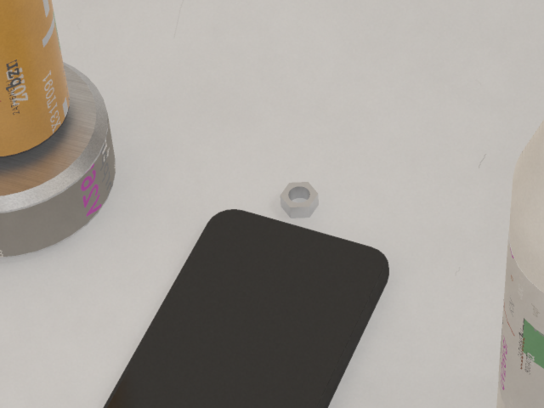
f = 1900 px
> From this vantage point, how far off is the spot at 311,376?
Options: 262.3 cm | 133.3 cm | 34.4 cm | 67.7 cm
67.7 cm
> From this vantage point, how far off is the spot at 277,303?
Options: 40.9 cm | 69.9 cm | 23.9 cm
69.9 cm
> How far apart, point to point, are the spot at 335,341 and the nut at 296,193?
Options: 15.4 cm | 7.8 cm | 10.9 cm | 5.5 cm
7.8 cm
> Calculate the distance from the spot at 311,376 to the spot at 204,318.
Options: 4.8 cm | 7.0 cm | 10.4 cm | 3.2 cm
4.8 cm
> What's the z-distance of the nut at 296,193 from the camera?
Options: 50.3 cm | 161.3 cm | 74.1 cm | 109.4 cm
74.1 cm
